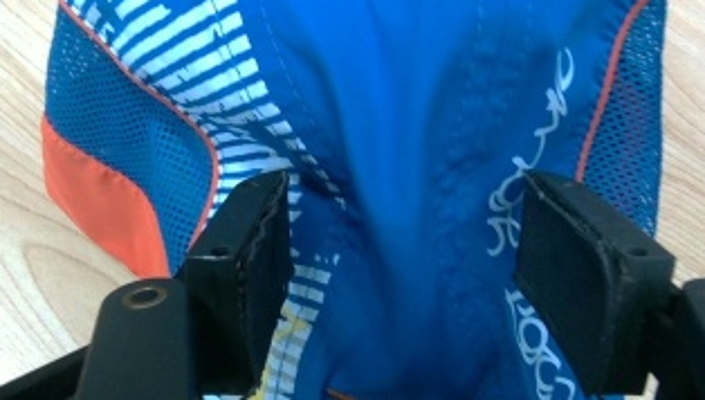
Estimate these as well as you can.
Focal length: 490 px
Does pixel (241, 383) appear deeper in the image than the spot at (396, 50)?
no
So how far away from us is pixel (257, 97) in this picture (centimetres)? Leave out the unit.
9.5
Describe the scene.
Two black gripper fingers reach in from the lower left and right over a bright blue fabric item. The fabric has white printed patterns, mesh side panels and orange-red trim. It lies on a light surface with a wood-grain look.
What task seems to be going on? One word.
Folding
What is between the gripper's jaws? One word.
Fabric
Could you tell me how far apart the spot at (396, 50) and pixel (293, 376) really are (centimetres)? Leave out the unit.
6.7
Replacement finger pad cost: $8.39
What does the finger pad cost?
$8.39
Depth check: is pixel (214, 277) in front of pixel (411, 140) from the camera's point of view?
yes
